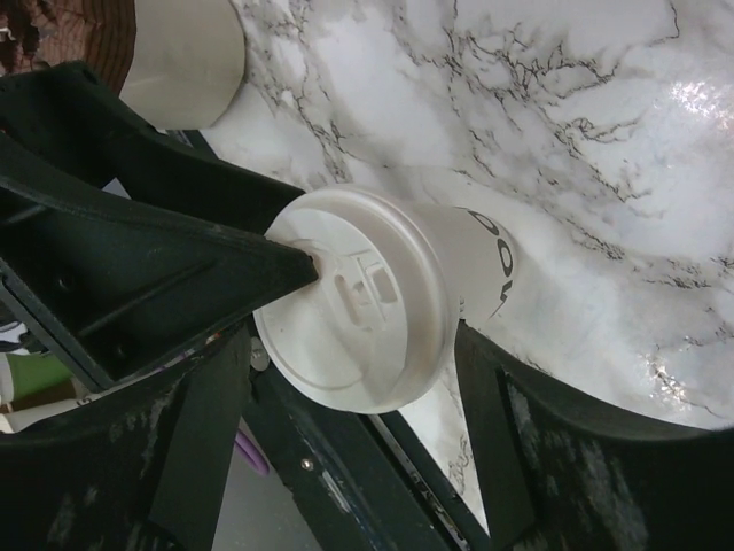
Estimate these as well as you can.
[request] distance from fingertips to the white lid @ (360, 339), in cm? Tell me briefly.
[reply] The gap between the jaw tips and the white lid @ (360, 339) is about 0.7cm.
